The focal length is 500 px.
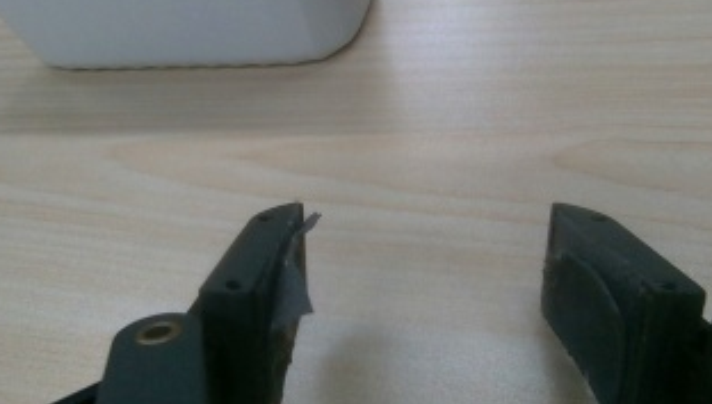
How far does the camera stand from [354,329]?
117 millimetres

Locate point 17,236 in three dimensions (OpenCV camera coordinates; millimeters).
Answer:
(-106, 11, 160)

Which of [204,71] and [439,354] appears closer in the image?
[439,354]

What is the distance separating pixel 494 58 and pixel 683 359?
0.396 ft

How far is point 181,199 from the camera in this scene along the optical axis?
0.507 ft

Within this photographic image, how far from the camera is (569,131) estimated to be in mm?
138

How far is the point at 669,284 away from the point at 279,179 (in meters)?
0.110

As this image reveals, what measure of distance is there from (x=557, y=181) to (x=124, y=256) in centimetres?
12.3

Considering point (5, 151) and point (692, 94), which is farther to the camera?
point (5, 151)

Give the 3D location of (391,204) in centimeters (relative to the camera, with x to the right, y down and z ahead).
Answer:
(1.0, 0.1, 13.6)

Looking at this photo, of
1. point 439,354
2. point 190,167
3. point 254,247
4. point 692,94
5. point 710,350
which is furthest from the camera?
point 190,167

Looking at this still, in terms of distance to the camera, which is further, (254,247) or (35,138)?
(35,138)

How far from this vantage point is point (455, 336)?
0.111m

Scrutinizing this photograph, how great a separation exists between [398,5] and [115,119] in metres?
0.115

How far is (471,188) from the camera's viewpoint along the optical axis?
0.134 metres

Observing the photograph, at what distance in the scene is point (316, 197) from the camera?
14.4 cm

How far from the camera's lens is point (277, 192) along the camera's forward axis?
0.148 metres

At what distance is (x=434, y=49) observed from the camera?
173 millimetres

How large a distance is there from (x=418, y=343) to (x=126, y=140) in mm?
127

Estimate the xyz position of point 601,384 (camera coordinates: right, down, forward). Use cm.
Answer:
(3.7, 2.8, 7.2)

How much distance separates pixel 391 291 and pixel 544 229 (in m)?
0.041

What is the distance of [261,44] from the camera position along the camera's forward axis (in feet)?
0.578

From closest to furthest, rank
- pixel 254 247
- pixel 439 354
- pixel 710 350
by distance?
pixel 710 350 → pixel 254 247 → pixel 439 354
